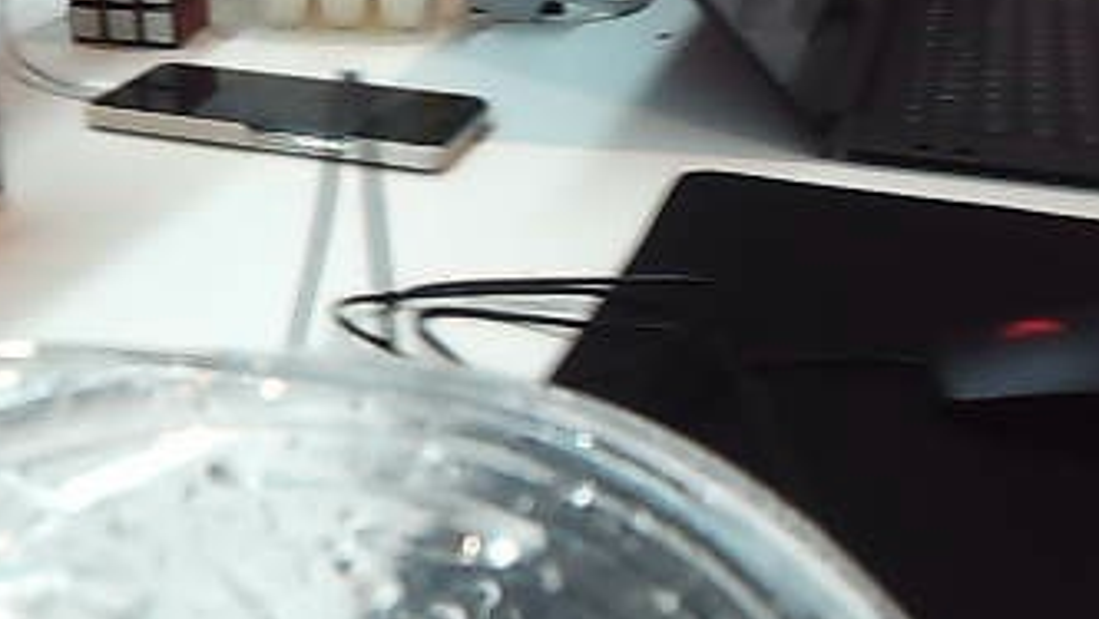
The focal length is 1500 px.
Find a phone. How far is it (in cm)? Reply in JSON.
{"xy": [352, 120], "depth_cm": 63.0}
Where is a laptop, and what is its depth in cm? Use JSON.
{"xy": [925, 71], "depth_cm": 68.8}
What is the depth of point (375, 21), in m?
0.778
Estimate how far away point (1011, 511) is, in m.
0.376
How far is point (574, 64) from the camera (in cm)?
73.5
